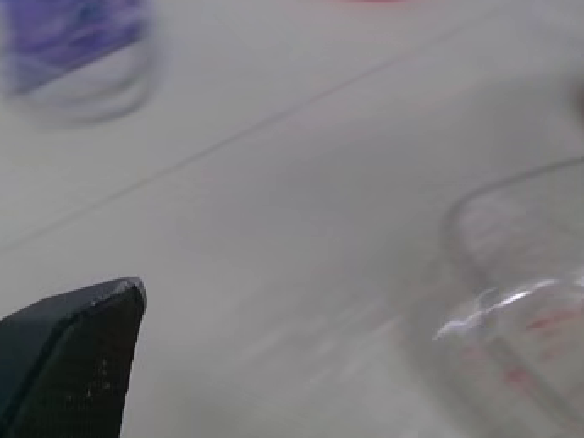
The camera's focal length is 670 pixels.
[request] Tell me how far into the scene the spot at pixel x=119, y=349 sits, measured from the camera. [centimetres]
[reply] 9.1
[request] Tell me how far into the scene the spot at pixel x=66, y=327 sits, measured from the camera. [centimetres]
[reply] 7.5
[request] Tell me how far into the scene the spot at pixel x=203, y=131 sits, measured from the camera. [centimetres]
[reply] 39.8
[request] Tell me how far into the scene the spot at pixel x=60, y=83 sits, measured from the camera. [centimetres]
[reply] 41.3
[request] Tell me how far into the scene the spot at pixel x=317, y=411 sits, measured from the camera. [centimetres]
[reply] 25.6
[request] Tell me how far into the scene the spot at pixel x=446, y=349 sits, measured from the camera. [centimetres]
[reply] 28.9
